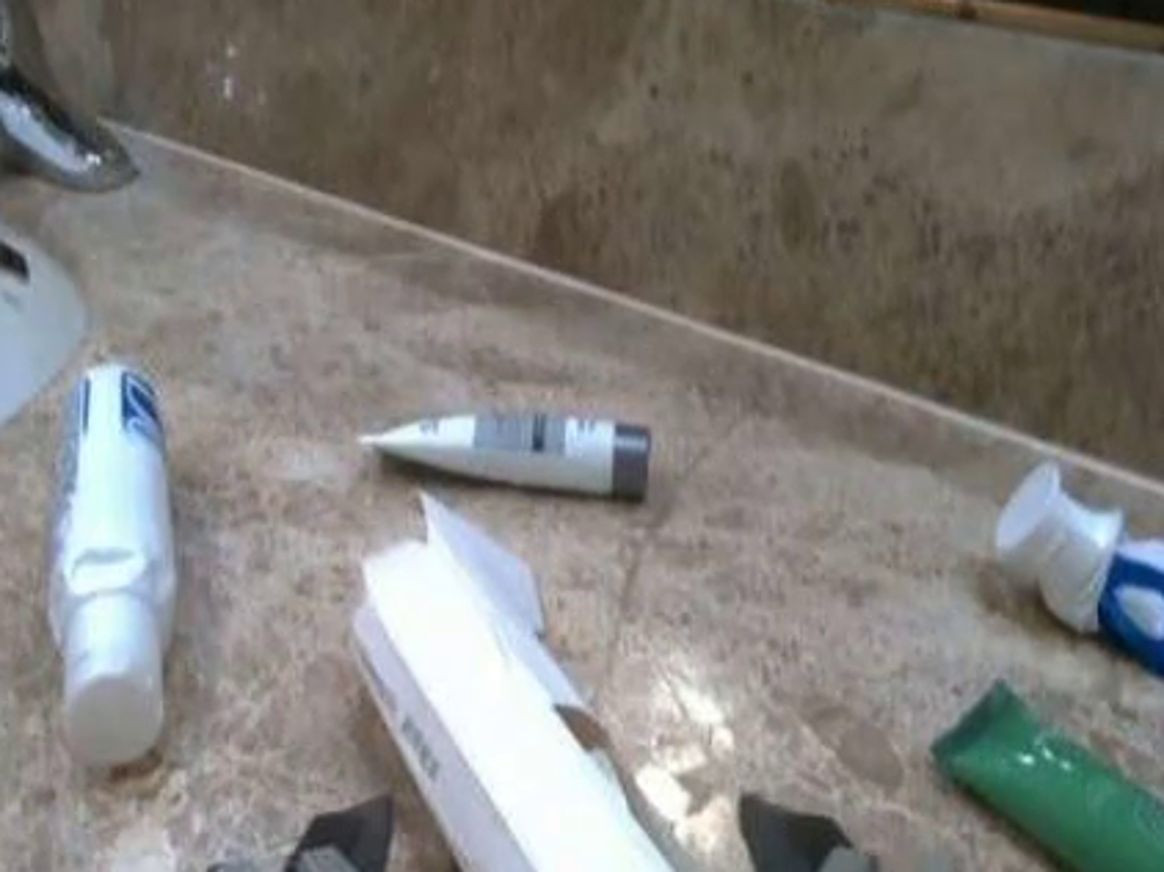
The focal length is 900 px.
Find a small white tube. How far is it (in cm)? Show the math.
Pixel: (114, 580)
Endpoints: (103, 766), (123, 369)
Size in pixels = sqrt((123 - 103)^2 + (766 - 369)^2) = 398 px
Physical size ≈ 12.8 cm
Depth = focal length * physical size / size in pixels = 900 * 12.8 / 398 = 28.9 cm
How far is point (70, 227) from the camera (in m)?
0.54
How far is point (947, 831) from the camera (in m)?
0.26
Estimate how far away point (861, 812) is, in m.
0.26
